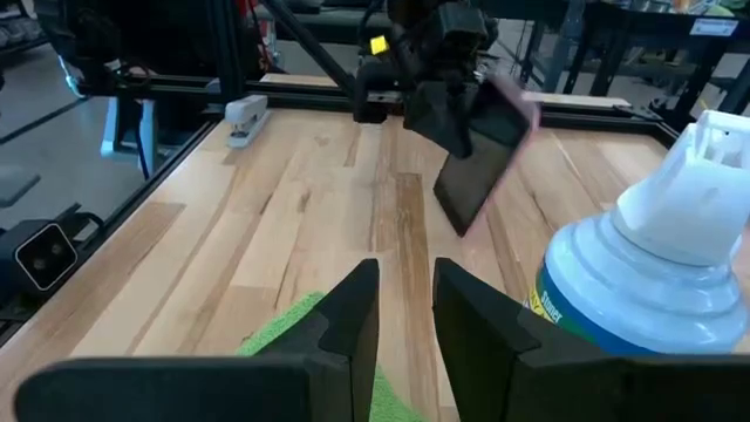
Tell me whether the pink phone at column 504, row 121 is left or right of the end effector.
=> Right
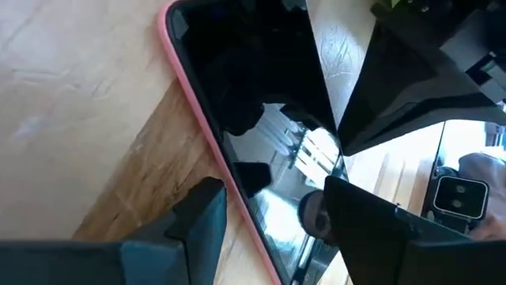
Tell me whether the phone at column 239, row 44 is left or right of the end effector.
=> Left
